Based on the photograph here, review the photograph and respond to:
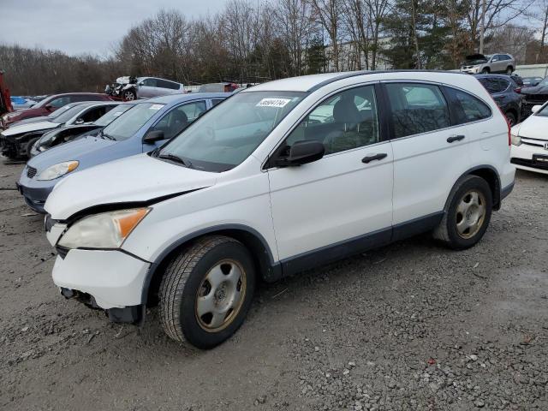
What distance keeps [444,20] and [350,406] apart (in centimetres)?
4280

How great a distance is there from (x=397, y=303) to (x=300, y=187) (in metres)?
1.29

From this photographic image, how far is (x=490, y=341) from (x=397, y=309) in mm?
684

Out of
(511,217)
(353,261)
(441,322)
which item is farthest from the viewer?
(511,217)

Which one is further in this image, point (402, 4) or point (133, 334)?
point (402, 4)

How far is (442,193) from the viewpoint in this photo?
3.97 metres

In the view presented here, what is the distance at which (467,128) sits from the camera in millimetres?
4098

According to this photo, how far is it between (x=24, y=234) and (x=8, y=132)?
687 centimetres

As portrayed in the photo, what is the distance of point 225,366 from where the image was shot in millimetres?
2729

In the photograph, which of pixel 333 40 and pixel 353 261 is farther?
pixel 333 40

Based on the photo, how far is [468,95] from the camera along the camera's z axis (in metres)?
4.25

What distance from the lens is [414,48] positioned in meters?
38.4

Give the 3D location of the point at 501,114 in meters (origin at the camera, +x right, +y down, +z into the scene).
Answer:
(2.43, -0.97, 4.43)

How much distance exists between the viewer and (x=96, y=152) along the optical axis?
5602mm

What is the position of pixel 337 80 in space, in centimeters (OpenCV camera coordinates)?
(53, -104, 344)

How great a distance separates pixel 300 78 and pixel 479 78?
10935 mm

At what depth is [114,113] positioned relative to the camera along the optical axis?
26.9ft

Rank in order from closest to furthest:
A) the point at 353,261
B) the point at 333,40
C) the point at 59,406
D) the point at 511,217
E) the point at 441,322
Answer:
the point at 59,406 < the point at 441,322 < the point at 353,261 < the point at 511,217 < the point at 333,40

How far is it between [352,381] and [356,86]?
230 cm

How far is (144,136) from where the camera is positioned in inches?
227

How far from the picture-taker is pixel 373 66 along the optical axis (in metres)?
36.1

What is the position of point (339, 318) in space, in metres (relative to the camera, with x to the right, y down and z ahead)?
(0.51, 0.87, 3.22)

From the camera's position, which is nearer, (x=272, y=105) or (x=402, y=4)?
(x=272, y=105)
